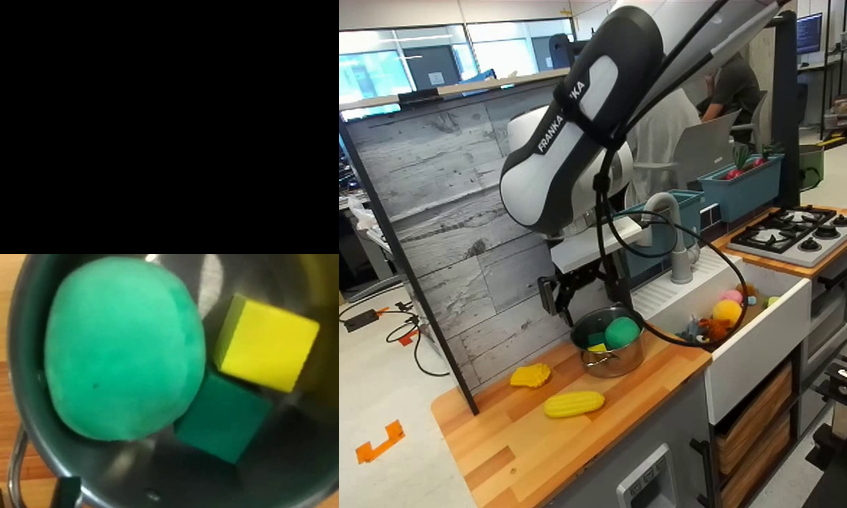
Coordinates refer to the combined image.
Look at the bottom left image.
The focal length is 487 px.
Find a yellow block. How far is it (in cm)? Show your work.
Position in the image: (272, 346)
Edges: (221, 330), (306, 359)
Size in the image = sqrt((306 - 221)**2 + (359 - 330)**2) = 90 px
True size ~ 3.6 cm
Depth = focal length * true size / size in the image = 487 * 3.6 / 90 = 19.5 cm
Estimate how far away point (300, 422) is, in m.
0.211
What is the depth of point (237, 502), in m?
0.200
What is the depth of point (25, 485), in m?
0.253
